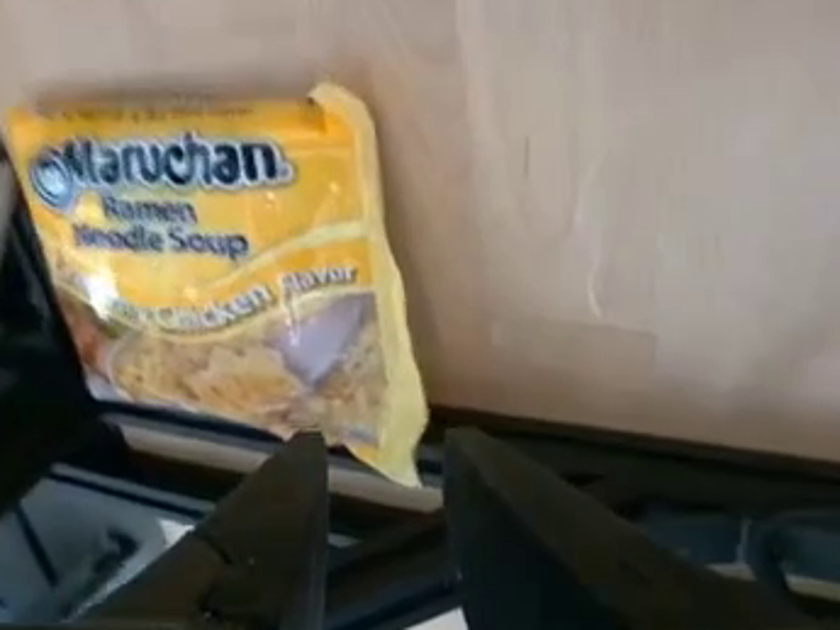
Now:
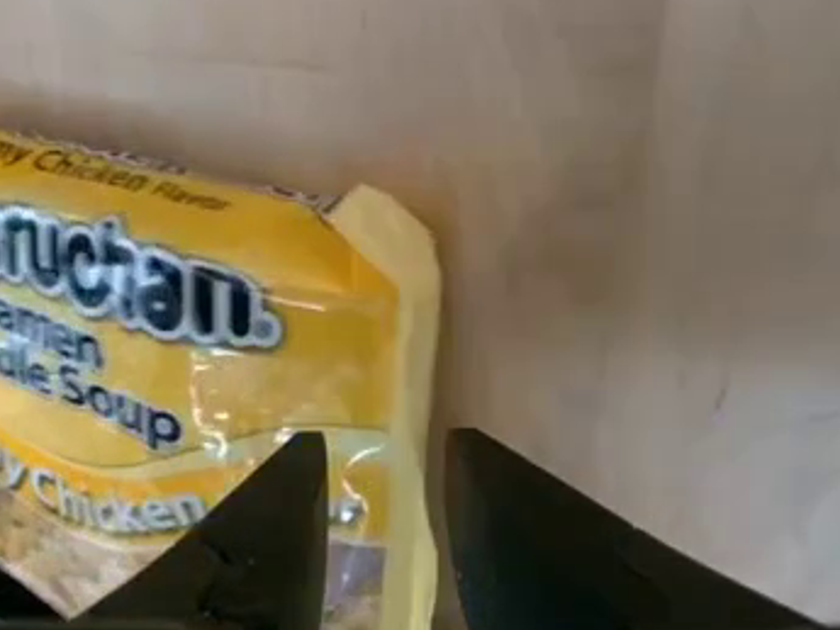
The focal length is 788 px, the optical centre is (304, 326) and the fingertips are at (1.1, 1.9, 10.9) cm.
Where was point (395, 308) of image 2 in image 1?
[353, 143]
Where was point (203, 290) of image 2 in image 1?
[248, 156]
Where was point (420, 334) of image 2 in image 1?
[368, 154]
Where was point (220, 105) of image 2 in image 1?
[235, 57]
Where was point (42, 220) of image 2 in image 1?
[146, 143]
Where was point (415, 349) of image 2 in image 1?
[367, 162]
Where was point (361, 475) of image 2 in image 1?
[352, 249]
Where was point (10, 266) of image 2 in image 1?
[127, 177]
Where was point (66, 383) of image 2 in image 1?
[174, 238]
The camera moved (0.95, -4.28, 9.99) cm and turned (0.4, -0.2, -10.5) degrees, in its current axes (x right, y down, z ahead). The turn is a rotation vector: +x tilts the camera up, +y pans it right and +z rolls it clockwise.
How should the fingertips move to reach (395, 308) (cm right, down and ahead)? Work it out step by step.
In image 1: (353, 143)
Lens distortion: small
Without the rotation = (353, 143) rotated by (-0.4, 0.2, 10.5) degrees = (388, 161)
Parallax in y = 161 − 308 = -147 px
Pixels from centre = 161 − 326 = -165 px
Depth = (focal length × move down − pixels from centre × move ahead) ÷ parallax = (788 × (-4.28) − (-165) × 9.99) ÷ (-147) = (-3372.64 − (-1648.35)) ÷ (-147) = -1724.29 ÷ (-147) = 11.7 cm
Right of the camera = (x − centre x) × depth ÷ focal length = (395 − 304) × 11.7 ÷ 788 = 1.4 cm
Down from the camera = (y − centre y) × depth ÷ focal length = (308 − 326) × 11.7 ÷ 788 = -0.3 cm
Offset = (right, down, depth) − fingertips = (1.4, -0.3, 11.7) − (1.1, 1.9, 10.9) = (0.3, -2.2, 0.8) cm
Would closing now pinch that exact spot? maybe
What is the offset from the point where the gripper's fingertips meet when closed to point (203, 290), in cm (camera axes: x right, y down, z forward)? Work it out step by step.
In image 1: (248, 156)
Lens distortion: small
Without the rotation = (248, 156) rotated by (-0.4, 0.2, 10.5) degrees = (282, 155)
Parallax in y = 155 − 290 = -135 px
Pixels from centre = 155 − 326 = -171 px
Depth = (focal length × move down − pixels from centre × move ahead) ÷ parallax = (788 × (-4.28) − (-171) × 9.99) ÷ (-135) = (-3372.64 − (-1708.29)) ÷ (-135) = -1664.35 ÷ (-135) = 12.3 cm
Right of the camera = (x − centre x) × depth ÷ focal length = (203 − 304) × 12.3 ÷ 788 = -1.6 cm
Down from the camera = (y − centre y) × depth ÷ focal length = (290 − 326) × 12.3 ÷ 788 = -0.6 cm
Offset = (right, down, depth) − fingertips = (-1.6, -0.6, 12.3) − (1.1, 1.9, 10.9) = (-2.7, -2.5, 1.4) cm
Would closing now pinch that exact spot? no
